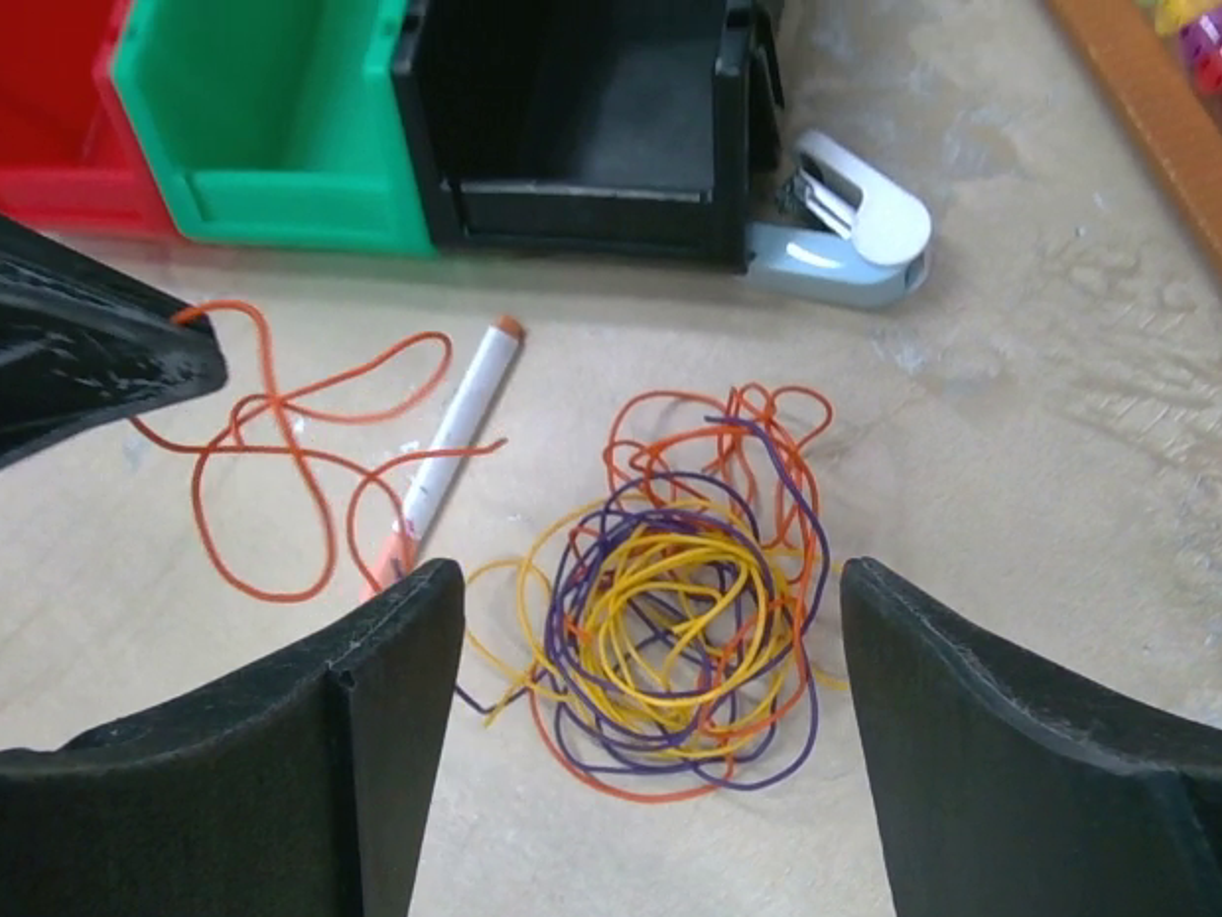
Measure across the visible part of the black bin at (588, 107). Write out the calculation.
Real span ≈ 12.7 cm
Edges: (407, 135), (777, 135)
Apparent span = 777 − 407 = 370 px
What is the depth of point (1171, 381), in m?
0.273
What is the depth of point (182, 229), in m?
0.351
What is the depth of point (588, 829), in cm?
29.1
